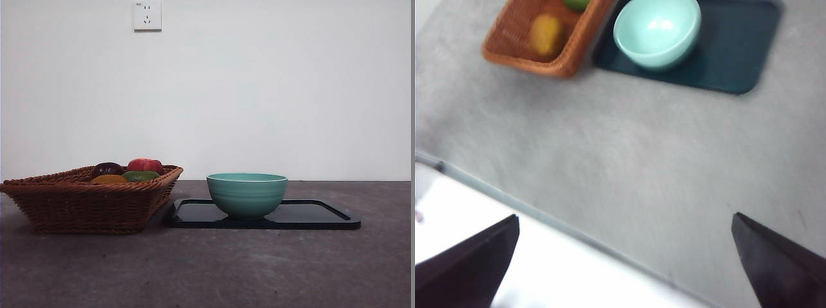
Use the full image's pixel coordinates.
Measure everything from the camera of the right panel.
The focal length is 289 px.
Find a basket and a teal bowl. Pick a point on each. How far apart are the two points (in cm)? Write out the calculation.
Basket: pixel (512, 38), depth ≈ 54.5 cm
Teal bowl: pixel (657, 29), depth ≈ 46.1 cm
Gap across the image ≈ 26.3 cm
Depth gap = 54.5 - 46.1 = 8.4 cm
Total distance = √(gap across the image² + depth gap²) = √(26.3² + 8.4²) = 27.6 cm
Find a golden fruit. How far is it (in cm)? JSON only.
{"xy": [545, 33], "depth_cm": 47.5}
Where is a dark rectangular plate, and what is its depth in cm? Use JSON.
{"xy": [736, 52], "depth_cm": 41.4}
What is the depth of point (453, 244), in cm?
46.0
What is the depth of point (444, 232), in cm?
47.4
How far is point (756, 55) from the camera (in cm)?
40.1
